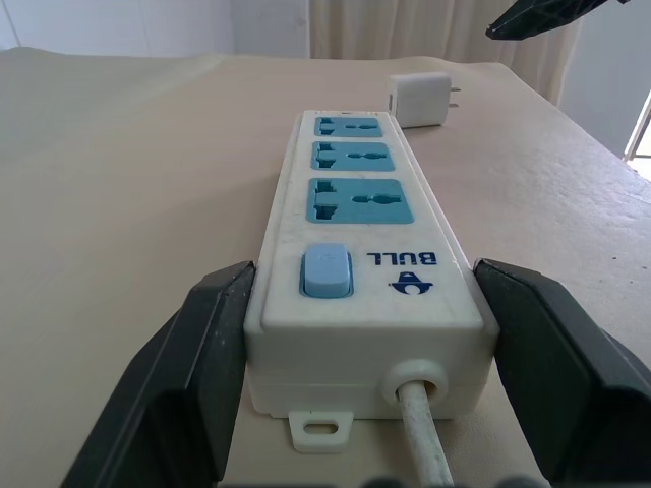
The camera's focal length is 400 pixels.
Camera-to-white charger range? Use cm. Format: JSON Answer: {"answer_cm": 30.3}
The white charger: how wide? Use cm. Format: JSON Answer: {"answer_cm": 4.7}
